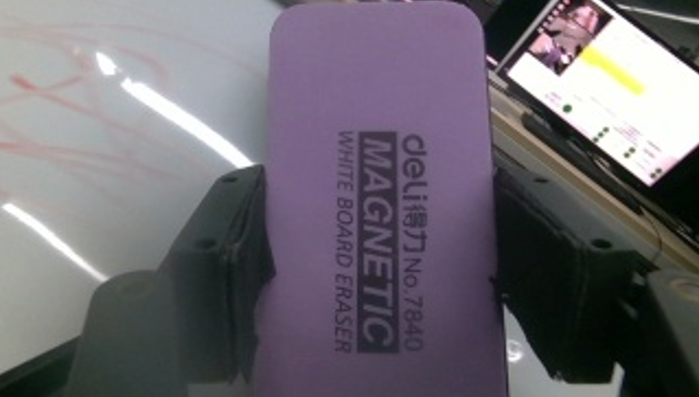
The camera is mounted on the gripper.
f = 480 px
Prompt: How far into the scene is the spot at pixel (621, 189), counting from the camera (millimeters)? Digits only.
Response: 1488

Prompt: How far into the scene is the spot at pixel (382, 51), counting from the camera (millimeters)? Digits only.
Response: 93

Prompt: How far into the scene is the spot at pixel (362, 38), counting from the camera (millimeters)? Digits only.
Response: 93

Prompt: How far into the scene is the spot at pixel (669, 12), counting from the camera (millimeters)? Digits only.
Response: 3415

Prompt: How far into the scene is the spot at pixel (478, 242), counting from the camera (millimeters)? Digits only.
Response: 91

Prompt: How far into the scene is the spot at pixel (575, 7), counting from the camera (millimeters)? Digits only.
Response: 1450

